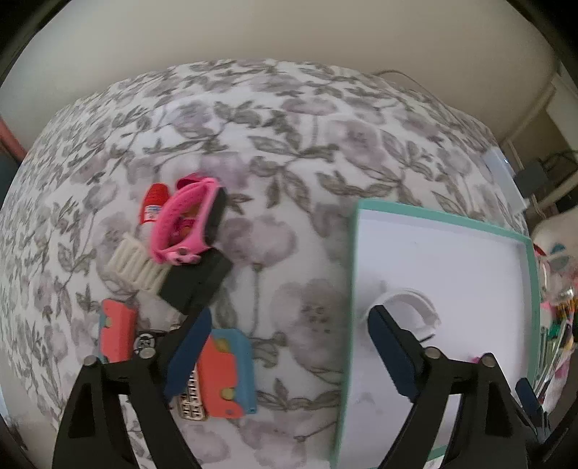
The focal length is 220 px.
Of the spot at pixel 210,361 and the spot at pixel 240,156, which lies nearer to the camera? The spot at pixel 210,361
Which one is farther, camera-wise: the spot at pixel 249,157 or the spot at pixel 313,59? The spot at pixel 313,59
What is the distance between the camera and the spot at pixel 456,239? 18.4 centimeters
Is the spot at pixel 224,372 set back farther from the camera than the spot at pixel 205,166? Nope
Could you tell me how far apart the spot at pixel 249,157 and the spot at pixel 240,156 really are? 0.9 centimeters
